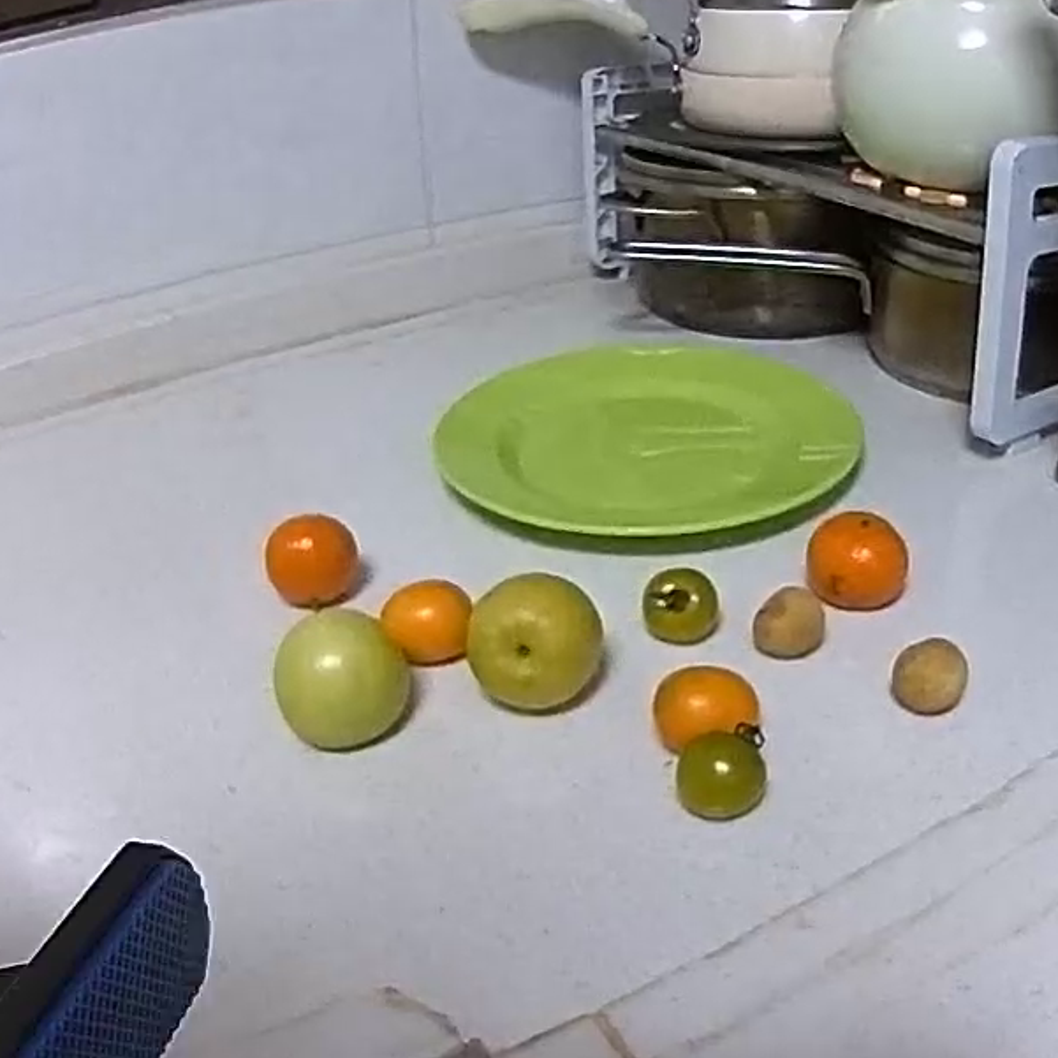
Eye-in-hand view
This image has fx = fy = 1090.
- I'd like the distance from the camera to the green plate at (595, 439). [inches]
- I'd estimate 22.9 inches.
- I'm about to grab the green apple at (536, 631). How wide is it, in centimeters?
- Close to 4.7 centimeters.
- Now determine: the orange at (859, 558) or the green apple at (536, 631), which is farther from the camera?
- That's the orange.
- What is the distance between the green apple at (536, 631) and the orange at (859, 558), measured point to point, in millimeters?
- That's roughly 138 millimeters.
